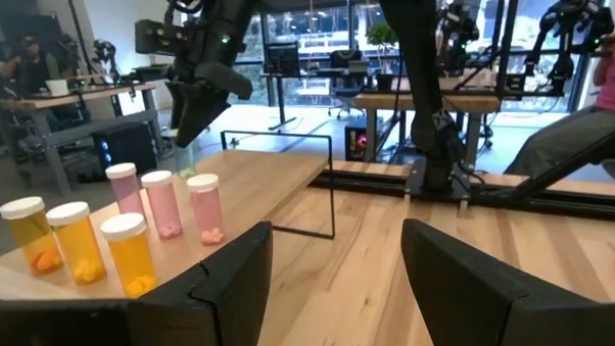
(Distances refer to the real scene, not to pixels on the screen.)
Can you measure pixel 78,161 to pixel 241,303? Roughly is fine. Tell me briefly.
The distance of pixel 78,161 from pixel 241,303 is about 382 cm.

How much distance lies between pixel 325,56 and pixel 108,195, point to point? Roughly is fine. Use a full sentence.
Measured point to point, pixel 325,56 and pixel 108,195 are 286 cm apart.

depth from camera for pixel 325,56
Roughly is fine. Tell me briefly.
The range from the camera to pixel 325,56 is 414 cm.

How far is pixel 78,161 from me, looking through this camera? Roughly is fine. Tell me briefly.
The camera is separated from pixel 78,161 by 318 cm.

Say how far pixel 382,298 is from pixel 15,91. Roughly is fine. Use a full sentence.
The actual distance between pixel 382,298 and pixel 15,91 is close to 372 cm.

